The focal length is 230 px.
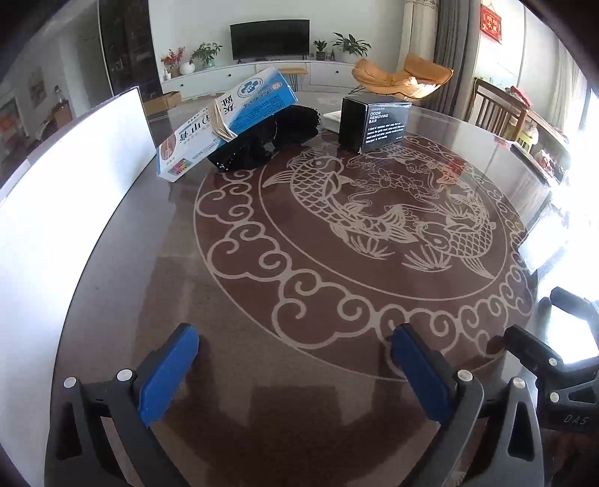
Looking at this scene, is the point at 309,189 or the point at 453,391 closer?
the point at 453,391

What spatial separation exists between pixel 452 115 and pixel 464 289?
274.4 cm

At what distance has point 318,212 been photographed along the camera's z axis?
16.4 cm

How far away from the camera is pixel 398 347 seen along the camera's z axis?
0.099 meters

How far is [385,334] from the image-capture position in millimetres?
112

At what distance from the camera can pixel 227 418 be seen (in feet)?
0.288

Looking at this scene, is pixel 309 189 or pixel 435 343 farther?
pixel 309 189

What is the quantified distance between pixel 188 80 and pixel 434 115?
279.2cm

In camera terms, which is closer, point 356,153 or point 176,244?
point 176,244

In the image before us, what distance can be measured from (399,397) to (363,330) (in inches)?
1.63

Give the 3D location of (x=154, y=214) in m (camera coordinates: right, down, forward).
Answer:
(-0.119, -0.040, 0.170)

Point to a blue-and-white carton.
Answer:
(249,107)

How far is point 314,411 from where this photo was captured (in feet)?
0.297

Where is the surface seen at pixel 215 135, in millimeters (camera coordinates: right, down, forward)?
(-64, -102, 160)

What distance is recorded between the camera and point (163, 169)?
17.4 cm

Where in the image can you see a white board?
[67, 180]

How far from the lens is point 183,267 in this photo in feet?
0.453

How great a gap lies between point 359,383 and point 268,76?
22.1 centimetres

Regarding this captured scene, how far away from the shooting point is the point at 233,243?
0.149 meters
